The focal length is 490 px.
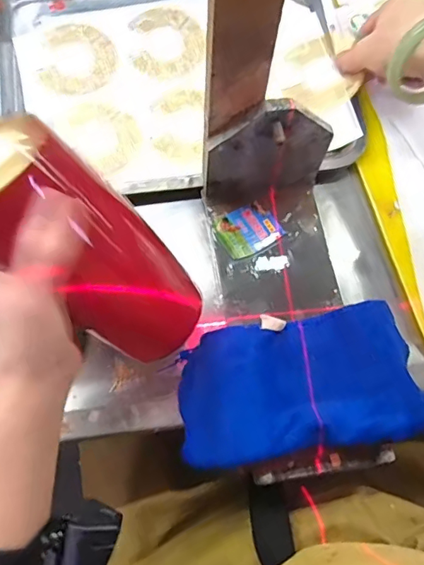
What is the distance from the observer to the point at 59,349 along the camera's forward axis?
0.287 meters

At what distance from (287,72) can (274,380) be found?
32.2 centimetres

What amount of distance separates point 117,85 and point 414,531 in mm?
472

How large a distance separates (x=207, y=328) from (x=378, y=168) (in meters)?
0.223

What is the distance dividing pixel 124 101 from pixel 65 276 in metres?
0.274

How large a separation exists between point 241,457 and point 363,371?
106 mm

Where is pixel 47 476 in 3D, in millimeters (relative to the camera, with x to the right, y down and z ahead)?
(-103, 121, 308)

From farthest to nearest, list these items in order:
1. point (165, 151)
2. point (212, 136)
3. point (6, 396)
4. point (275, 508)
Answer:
point (165, 151), point (275, 508), point (212, 136), point (6, 396)

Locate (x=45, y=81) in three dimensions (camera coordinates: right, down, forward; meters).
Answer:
(-0.163, -0.198, 0.471)

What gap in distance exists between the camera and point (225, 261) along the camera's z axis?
1.386ft

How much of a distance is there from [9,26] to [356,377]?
464 mm

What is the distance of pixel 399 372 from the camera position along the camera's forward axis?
1.161 ft

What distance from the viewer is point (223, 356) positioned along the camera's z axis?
36.6 cm

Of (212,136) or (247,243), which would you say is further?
(247,243)

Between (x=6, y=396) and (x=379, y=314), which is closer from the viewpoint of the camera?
(x=6, y=396)

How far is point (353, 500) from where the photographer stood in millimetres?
406

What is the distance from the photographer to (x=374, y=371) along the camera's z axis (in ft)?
1.160

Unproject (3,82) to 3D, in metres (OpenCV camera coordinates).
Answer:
(-0.198, -0.190, 0.455)

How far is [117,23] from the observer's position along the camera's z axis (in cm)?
50.1

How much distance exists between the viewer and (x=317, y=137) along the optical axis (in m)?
0.371

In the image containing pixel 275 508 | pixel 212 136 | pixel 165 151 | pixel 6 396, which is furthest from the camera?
pixel 165 151

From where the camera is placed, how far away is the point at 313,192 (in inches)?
17.79

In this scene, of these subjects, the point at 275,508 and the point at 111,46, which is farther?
the point at 111,46
